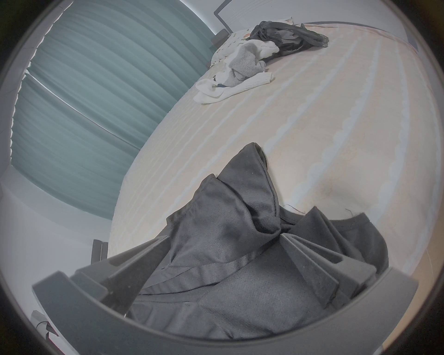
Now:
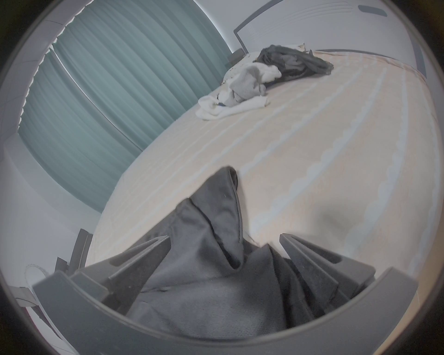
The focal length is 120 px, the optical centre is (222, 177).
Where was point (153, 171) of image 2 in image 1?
[160, 166]
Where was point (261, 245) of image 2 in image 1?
[306, 213]
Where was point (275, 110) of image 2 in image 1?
[283, 85]
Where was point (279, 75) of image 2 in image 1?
[277, 50]
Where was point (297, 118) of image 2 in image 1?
[309, 90]
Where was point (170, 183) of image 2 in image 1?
[185, 174]
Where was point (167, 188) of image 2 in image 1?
[183, 179]
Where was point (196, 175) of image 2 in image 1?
[214, 159]
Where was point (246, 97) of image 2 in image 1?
[249, 75]
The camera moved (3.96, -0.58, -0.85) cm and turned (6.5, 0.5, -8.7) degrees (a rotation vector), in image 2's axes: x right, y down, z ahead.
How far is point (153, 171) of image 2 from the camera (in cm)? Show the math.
In image 1: (160, 166)
Lens distortion: too large to triangulate
Depth ≈ 44.6 cm
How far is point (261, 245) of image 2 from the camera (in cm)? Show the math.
In image 1: (306, 213)
Lens distortion: too large to triangulate
Depth ≈ 11.0 cm
